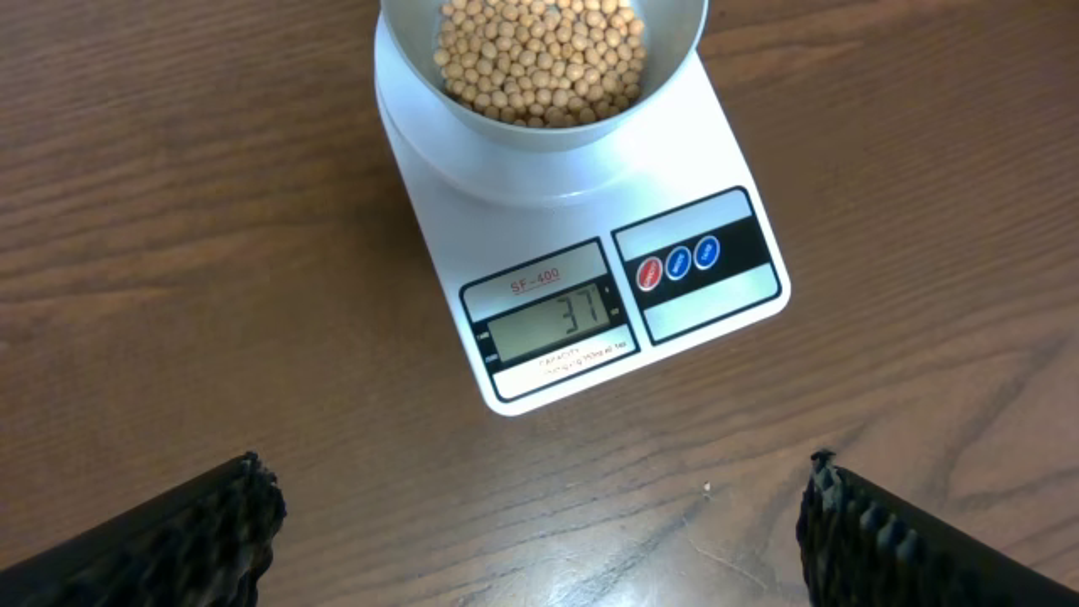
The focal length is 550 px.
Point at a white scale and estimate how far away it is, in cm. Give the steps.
Position in the image: (604, 252)
Endpoints: (422, 227), (724, 117)
Span in pixels = sqrt((724 - 422)^2 + (227 - 117)^2) = 321 px
True span: about 15.2 cm
Depth = focal length * true span / span in pixels = 550 * 15.2 / 321 = 26.0 cm
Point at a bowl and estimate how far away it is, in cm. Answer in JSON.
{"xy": [413, 24], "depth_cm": 21.3}
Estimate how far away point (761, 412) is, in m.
0.268
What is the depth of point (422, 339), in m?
0.259
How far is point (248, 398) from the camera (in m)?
0.250
